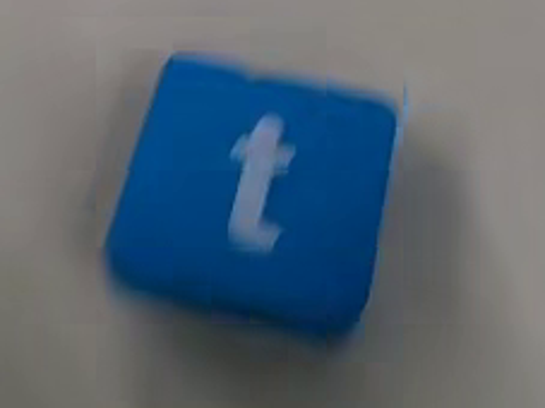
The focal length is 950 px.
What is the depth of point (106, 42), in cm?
14.0
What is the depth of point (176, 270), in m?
0.110
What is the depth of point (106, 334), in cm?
11.9
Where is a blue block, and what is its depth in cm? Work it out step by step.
Location: (258, 178)
Endpoints: (134, 160), (377, 226)
Apparent span = sqrt((377 - 134)**2 + (226 - 160)**2) = 252 px
Real span ~ 3.0 cm
Depth = focal length * real span / apparent span = 950 * 3.0 / 252 = 11.3 cm
